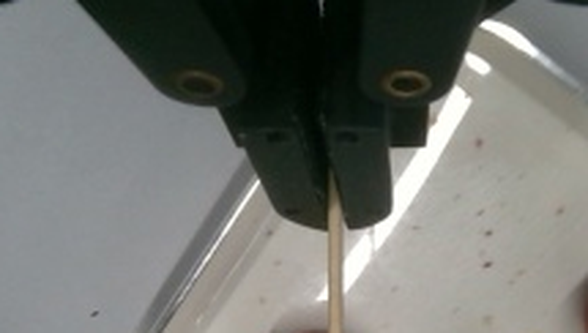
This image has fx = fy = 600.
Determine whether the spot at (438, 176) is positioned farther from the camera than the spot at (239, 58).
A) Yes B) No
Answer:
A)
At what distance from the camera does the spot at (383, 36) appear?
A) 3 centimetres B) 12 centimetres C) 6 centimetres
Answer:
C)
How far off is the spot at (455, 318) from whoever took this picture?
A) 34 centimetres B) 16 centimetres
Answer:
B)
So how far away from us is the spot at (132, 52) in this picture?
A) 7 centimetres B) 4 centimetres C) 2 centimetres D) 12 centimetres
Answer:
A)
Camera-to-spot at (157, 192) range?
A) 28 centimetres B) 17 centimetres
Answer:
B)
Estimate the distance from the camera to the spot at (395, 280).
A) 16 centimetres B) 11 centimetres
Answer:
A)
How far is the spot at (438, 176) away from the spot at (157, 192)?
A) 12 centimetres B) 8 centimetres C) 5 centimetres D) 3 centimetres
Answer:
B)
